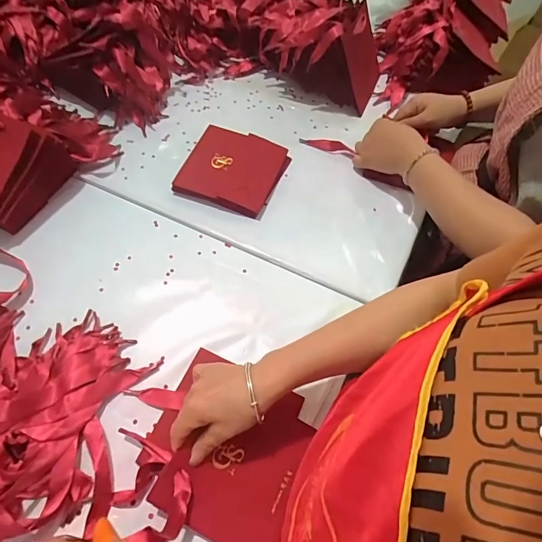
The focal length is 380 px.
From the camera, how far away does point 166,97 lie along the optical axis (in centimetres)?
69.2

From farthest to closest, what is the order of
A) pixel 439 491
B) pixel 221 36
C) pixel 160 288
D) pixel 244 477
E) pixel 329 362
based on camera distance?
1. pixel 221 36
2. pixel 160 288
3. pixel 244 477
4. pixel 329 362
5. pixel 439 491

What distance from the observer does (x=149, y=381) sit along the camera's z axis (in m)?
0.446

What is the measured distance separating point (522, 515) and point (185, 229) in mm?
499

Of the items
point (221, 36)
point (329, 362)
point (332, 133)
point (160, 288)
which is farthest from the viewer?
point (221, 36)

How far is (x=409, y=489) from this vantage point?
0.164 metres

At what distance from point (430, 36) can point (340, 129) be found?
23.8cm

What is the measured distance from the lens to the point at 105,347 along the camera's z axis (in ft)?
1.487

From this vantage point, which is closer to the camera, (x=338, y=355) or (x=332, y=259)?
(x=338, y=355)

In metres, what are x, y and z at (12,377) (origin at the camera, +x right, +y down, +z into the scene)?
(-0.292, 0.120, 0.428)

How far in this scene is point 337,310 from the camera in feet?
1.668

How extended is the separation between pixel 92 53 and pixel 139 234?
29.0 centimetres

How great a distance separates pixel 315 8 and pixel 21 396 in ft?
2.370

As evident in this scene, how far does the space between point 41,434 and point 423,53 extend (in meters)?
0.817

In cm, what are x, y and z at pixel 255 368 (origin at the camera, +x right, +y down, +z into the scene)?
(-1.6, 9.5, 37.0)

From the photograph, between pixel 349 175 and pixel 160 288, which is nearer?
pixel 160 288

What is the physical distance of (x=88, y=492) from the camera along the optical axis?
38.9 centimetres

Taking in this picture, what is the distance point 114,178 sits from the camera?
0.597 metres

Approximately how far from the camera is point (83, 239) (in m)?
0.545

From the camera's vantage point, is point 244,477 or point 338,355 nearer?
point 338,355

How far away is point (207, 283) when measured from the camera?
0.518 m

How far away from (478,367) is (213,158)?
0.516 m

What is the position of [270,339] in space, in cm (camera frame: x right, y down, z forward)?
(0.0, 8.7, 48.2)
